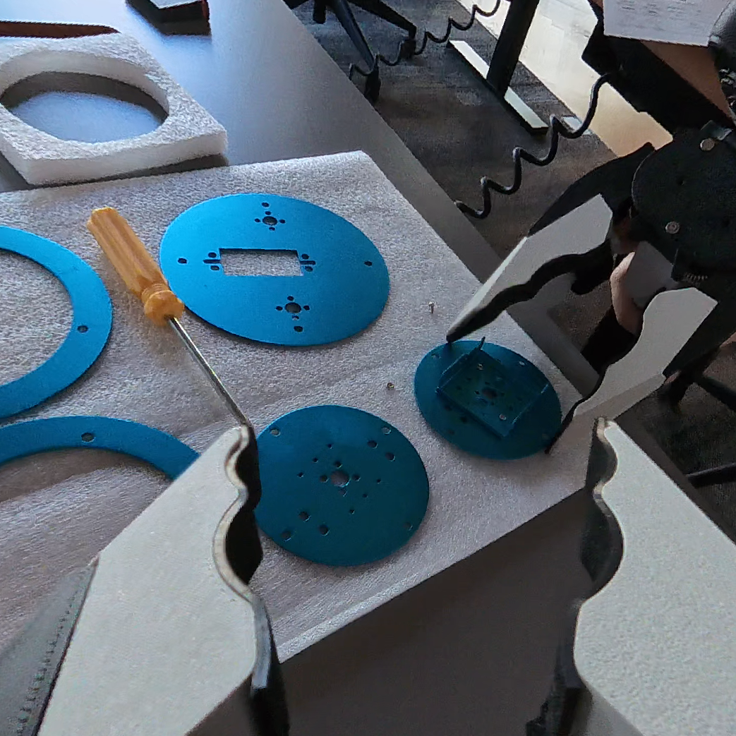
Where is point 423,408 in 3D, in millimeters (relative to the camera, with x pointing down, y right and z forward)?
(24, 30, 279)

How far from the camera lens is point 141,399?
257 mm

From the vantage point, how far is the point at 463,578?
0.226 metres

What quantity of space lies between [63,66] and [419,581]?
38.9 centimetres

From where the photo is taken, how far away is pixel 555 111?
229.4 centimetres

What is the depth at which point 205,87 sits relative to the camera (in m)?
0.449

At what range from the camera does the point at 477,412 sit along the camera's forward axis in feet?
0.927

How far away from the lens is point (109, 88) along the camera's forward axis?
1.377ft

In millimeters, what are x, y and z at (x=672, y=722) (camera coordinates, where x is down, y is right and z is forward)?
(41, 35, 55)

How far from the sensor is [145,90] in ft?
1.396

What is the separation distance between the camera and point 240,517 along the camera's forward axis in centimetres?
10.1

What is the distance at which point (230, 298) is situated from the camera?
30.8 cm

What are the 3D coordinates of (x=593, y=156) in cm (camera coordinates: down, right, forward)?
(-71.9, 83.1, 214.0)
